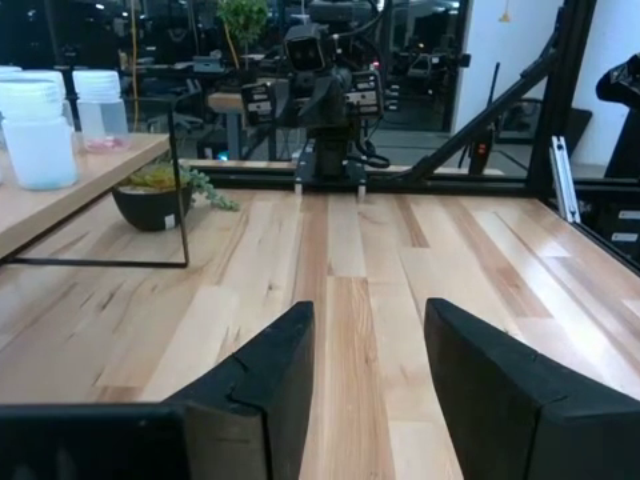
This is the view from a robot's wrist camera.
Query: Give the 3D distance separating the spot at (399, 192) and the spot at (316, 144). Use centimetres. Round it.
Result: 17
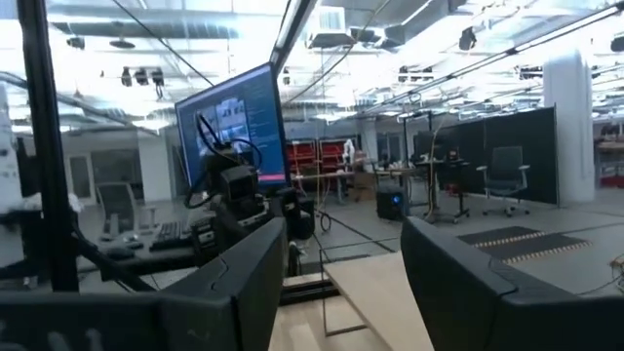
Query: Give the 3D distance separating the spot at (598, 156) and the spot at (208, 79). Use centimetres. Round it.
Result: 604
